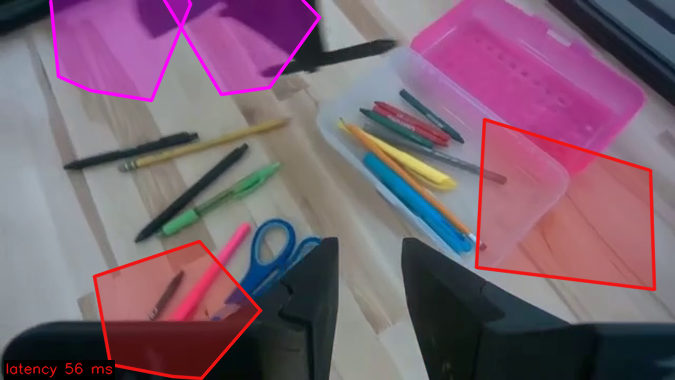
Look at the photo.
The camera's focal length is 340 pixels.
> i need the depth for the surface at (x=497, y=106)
roughly 373mm
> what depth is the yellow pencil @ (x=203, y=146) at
roughly 368mm
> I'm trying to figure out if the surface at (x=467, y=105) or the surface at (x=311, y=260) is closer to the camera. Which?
the surface at (x=311, y=260)
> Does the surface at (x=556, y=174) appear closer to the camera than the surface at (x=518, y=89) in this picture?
yes
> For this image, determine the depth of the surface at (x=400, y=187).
roughly 333mm
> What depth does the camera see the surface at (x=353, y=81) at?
roughly 396mm
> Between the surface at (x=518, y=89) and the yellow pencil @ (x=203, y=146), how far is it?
roughly 352mm
